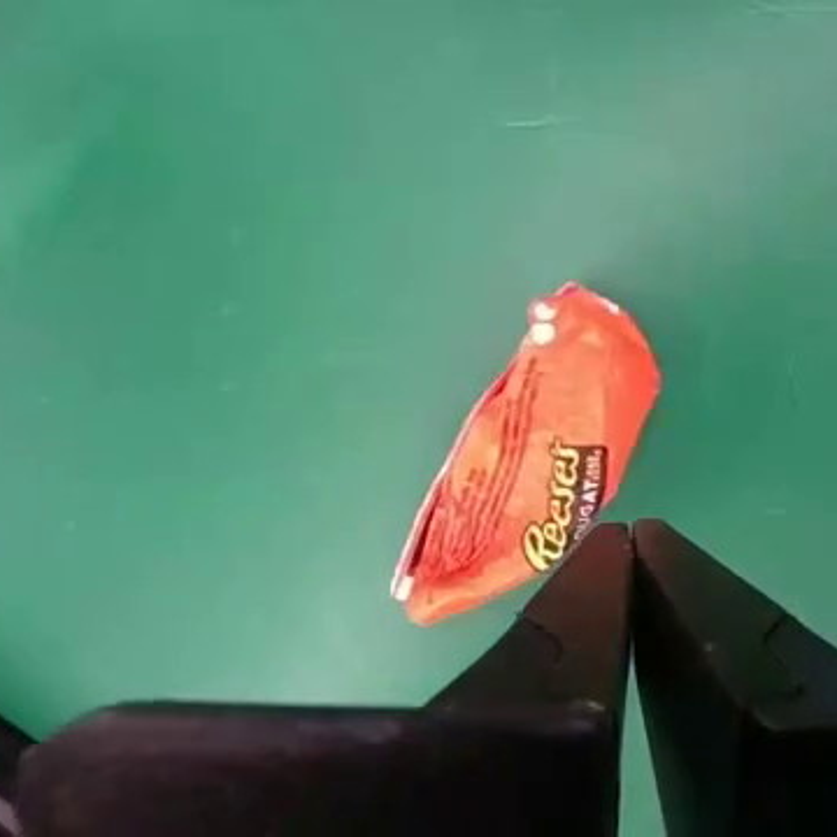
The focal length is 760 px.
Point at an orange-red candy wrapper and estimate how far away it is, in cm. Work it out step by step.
Position in the image: (521, 489)
Edges: (459, 612), (617, 306)
Span in the image = sqrt((617 - 459)^2 + (612 - 306)^2) = 344 px
True span: about 7.2 cm
Distance from the camera = focal length * true span / span in the image = 760 * 7.2 / 344 = 15.9 cm
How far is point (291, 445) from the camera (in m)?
0.191
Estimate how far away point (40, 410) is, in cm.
20.2
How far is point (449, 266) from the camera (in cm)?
17.8
